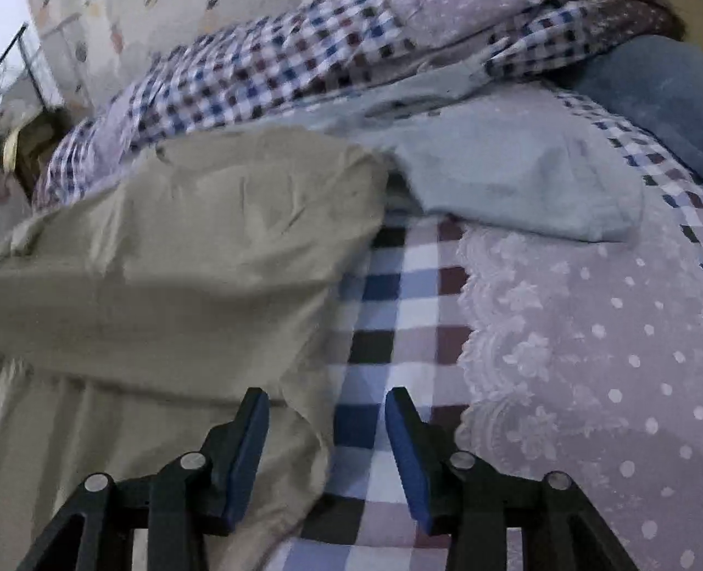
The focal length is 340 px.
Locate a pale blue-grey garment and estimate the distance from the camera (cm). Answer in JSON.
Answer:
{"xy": [514, 170], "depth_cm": 28.1}

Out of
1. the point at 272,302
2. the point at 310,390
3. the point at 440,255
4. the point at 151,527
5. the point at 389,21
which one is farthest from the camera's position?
the point at 389,21

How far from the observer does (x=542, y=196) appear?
24.8cm

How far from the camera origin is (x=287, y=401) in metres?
0.155

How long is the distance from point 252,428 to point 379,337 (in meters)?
0.109

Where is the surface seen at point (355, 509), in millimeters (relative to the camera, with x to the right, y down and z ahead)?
(3, 95, 121)

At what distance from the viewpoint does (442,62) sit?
50.1 centimetres

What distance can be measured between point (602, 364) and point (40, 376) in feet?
1.224

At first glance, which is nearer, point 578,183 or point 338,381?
point 338,381

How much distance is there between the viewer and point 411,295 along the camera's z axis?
0.207 metres

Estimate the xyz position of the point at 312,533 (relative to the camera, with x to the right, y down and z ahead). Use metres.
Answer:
(-0.015, 0.104, 0.114)

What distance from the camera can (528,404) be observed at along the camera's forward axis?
147mm

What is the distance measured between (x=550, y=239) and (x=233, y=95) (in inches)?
26.57

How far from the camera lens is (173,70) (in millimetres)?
588

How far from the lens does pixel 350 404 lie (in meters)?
0.160

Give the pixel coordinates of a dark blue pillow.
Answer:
[690,110]

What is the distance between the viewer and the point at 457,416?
0.149m

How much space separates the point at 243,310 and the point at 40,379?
0.171 metres

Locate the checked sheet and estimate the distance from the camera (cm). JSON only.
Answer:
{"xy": [405, 313], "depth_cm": 19.8}

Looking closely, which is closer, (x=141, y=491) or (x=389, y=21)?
(x=141, y=491)
